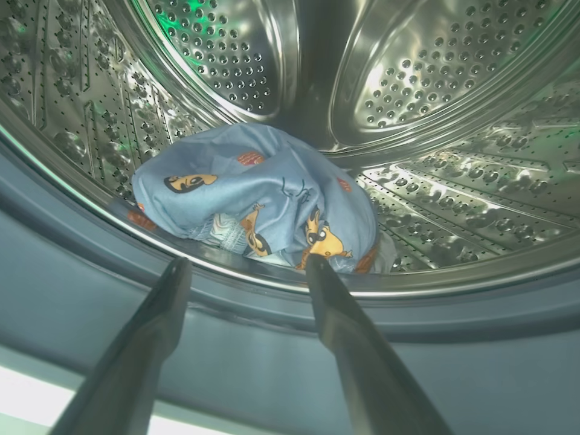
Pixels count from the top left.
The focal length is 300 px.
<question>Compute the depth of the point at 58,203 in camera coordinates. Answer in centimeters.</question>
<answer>13.8 cm</answer>
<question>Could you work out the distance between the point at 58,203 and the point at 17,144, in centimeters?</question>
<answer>3.3 cm</answer>
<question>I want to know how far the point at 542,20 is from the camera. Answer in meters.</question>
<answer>0.312 m</answer>
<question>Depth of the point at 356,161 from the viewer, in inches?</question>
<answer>17.4 in</answer>
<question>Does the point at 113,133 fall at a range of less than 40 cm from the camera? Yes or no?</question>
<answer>Yes</answer>
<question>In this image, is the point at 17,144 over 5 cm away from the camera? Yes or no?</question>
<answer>Yes</answer>
